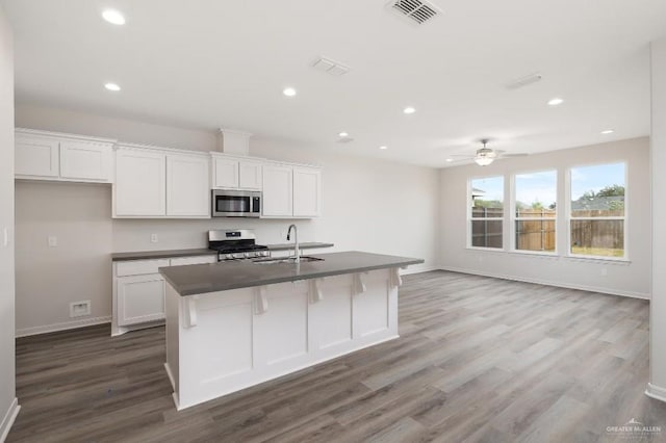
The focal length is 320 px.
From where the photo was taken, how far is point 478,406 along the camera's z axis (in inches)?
92.1

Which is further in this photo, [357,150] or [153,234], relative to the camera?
[357,150]

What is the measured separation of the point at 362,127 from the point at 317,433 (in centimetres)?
390

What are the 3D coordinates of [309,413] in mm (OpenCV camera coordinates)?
(-167, 1367, 2244)

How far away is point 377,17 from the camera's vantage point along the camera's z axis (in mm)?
2168

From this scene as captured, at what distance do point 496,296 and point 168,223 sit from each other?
217 inches

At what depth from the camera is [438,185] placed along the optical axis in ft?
28.1

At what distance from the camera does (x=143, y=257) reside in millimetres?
3910

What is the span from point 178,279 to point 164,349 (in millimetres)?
1546

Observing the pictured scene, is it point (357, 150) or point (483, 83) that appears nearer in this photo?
point (483, 83)

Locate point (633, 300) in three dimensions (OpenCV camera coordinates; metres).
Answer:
(5.03, 1.32, 5.28)

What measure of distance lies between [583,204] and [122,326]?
7.88 metres

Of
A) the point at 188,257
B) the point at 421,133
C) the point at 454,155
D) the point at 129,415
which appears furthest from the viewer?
the point at 454,155

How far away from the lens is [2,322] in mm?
2021

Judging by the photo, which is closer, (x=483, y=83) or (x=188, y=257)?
(x=483, y=83)

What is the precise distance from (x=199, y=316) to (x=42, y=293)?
2.94m

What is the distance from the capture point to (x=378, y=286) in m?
3.49

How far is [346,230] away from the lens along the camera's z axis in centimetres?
665

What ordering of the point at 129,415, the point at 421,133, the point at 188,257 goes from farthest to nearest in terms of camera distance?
1. the point at 421,133
2. the point at 188,257
3. the point at 129,415

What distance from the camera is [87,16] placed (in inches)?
84.6

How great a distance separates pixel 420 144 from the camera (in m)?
5.71

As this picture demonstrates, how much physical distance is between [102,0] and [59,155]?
2.40 m

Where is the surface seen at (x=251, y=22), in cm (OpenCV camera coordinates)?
(-58, -141, 223)
